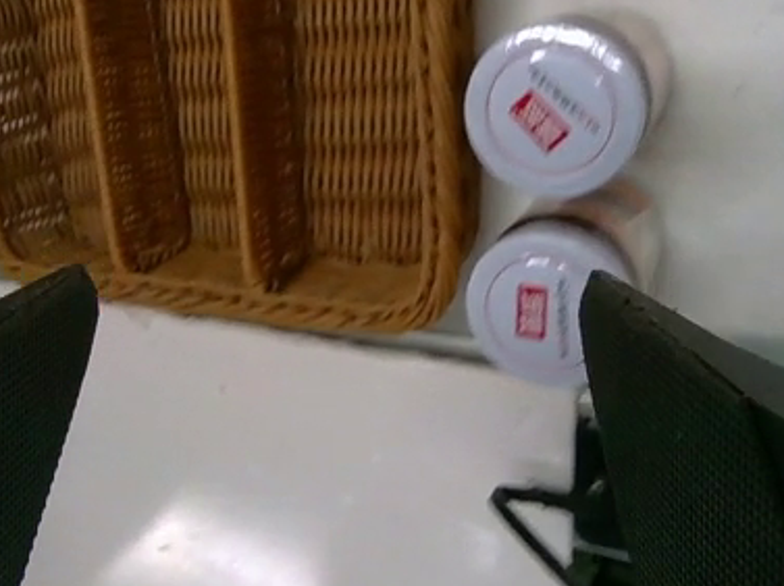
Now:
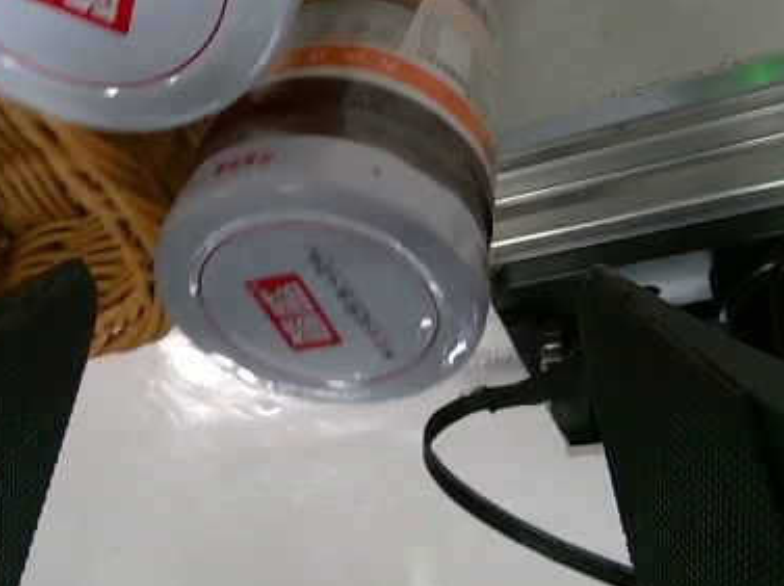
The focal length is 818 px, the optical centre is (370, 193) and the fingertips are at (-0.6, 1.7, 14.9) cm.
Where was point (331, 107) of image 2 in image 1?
[586, 230]
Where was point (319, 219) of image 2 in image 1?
[565, 269]
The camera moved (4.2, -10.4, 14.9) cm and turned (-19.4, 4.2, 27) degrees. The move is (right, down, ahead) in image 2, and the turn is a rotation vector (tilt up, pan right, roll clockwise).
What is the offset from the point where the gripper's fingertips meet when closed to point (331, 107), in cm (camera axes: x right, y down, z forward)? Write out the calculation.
Match in image 1: (586, 230)
Lens distortion: small
Corrected for the turn = (586, 230) rotated by (19.4, -4.2, -27) degrees = (462, -137)
Shift in y = -137 - 107 = -244 px
Pixels from centre = -137 - 193 = -330 px
Depth = (focal length * move down - pixels from centre * move ahead) / shift = (818 * (-10.4) - (-330) * 14.9) / (-244) = (-8507.2 - (-4917)) / (-244) = -3590.2 / (-244) = 14.7 cm
Right of the camera = (x - centre x) * depth / focal length = (331 - 370) * 14.7 / 818 = -0.7 cm
Down from the camera = (y - centre y) * depth / focal length = (107 - 193) * 14.7 / 818 = -1.5 cm
From the fingertips = (right, down, depth) - fingertips = (-0.7, -1.5, 14.7) - (-0.6, 1.7, 14.9) = (-0.1, -3.2, -0.2) cm
Between the fingers? no
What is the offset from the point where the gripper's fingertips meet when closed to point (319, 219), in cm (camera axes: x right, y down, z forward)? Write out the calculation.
Match in image 1: (565, 269)
Lens distortion: small
Corrected for the turn = (565, 269) rotated by (19.4, -4.2, -27) degrees = (459, -88)
Shift in y = -88 - 219 = -307 px
Pixels from centre = -88 - 193 = -281 px
Depth = (focal length * move down - pixels from centre * move ahead) / shift = (818 * (-10.4) - (-281) * 14.9) / (-307) = (-8507.2 - (-4186.9)) / (-307) = -4320.3 / (-307) = 14.1 cm
Right of the camera = (x - centre x) * depth / focal length = (319 - 370) * 14.1 / 818 = -0.9 cm
Down from the camera = (y - centre y) * depth / focal length = (219 - 193) * 14.1 / 818 = 0.4 cm
From the fingertips = (right, down, depth) - fingertips = (-0.9, 0.4, 14.1) - (-0.6, 1.7, 14.9) = (-0.3, -1.3, -0.8) cm
Between the fingers? maybe
